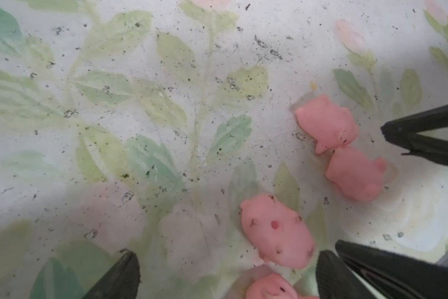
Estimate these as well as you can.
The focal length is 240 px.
Q: From this vantage point, how far off is the face-up pig located at [277, 231]?
(a) 6 inches
(b) 3 inches
A: a
